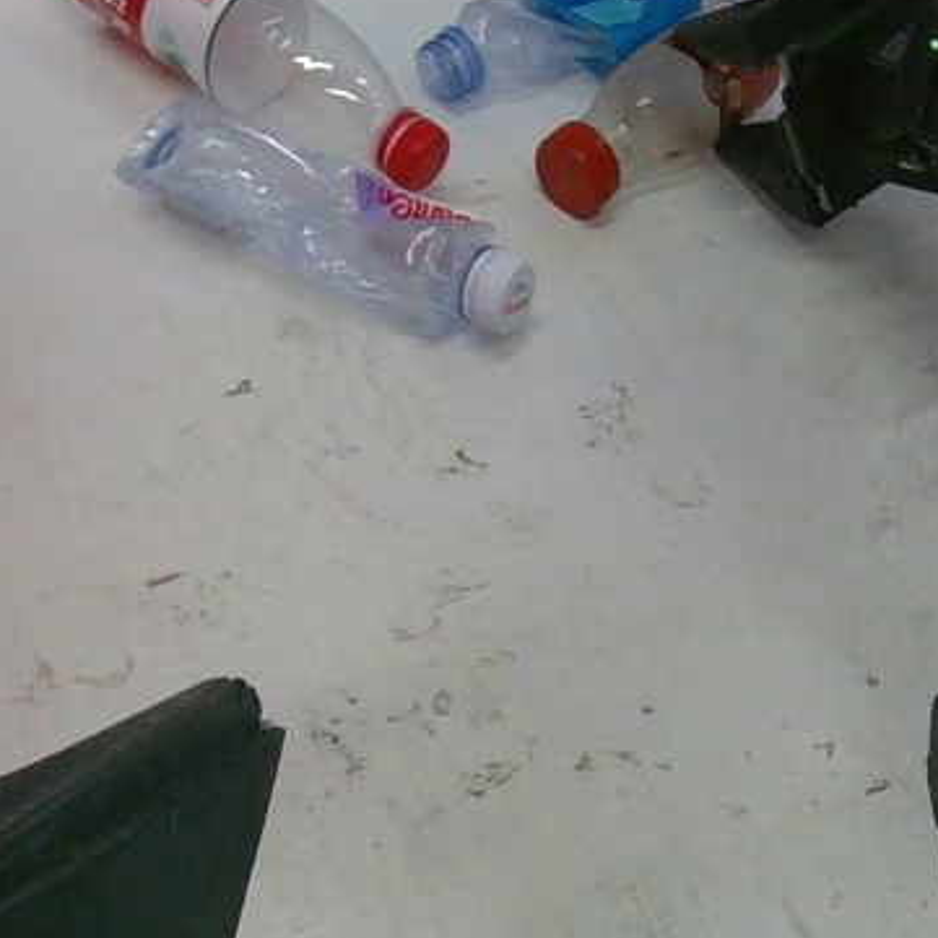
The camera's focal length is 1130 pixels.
Query: In image pixels, stepping by dx = x of the bottle seen at [372, 240] minus x of the red cap seen at [578, 167] moves you which way, left or right?
Result: left
Query: If this camera image were flipped horizontally once, which side of the red cap seen at [578, 167] would the bottle seen at [372, 240] be on: right or left?
Result: right
